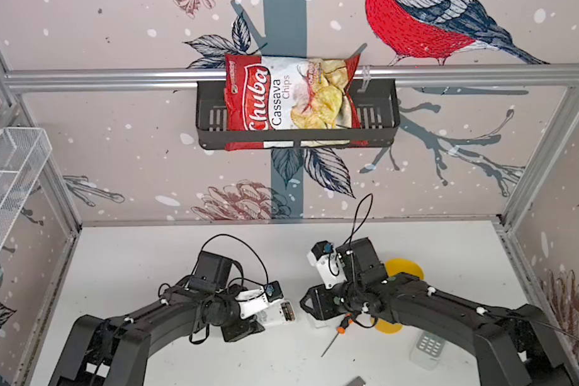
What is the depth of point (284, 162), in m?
1.153
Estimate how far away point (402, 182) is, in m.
1.202
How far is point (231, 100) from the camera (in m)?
0.900
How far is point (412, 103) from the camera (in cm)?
103.0
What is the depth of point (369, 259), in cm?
78.3
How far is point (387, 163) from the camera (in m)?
1.160
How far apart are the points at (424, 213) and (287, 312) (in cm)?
53.7
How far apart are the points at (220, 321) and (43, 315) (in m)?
0.532
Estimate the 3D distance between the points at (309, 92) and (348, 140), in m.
0.121
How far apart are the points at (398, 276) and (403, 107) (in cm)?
48.2
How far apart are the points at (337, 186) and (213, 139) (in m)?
0.409
